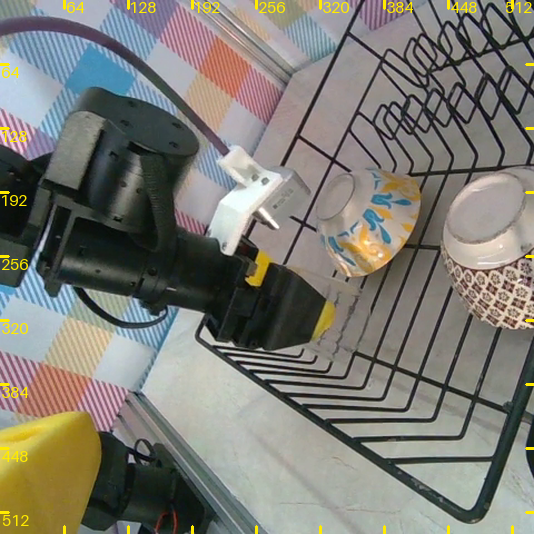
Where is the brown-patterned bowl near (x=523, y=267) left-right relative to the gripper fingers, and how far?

It comes to 12.7cm right.

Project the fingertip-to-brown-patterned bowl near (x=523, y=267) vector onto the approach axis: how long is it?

It's 16.6cm.

